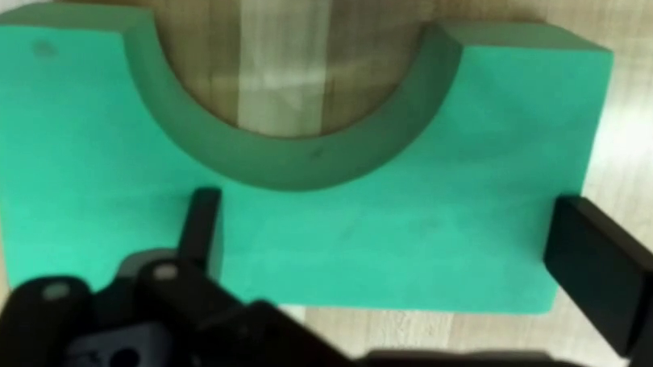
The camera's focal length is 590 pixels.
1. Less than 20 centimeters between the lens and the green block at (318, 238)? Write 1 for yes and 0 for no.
1
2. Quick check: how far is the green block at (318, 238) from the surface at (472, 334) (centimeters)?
8.8 centimeters
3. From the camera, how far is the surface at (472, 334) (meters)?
0.220 meters
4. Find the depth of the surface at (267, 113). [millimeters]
184 millimeters
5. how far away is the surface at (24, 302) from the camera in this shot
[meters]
0.098 meters
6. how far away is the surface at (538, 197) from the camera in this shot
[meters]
0.161 meters
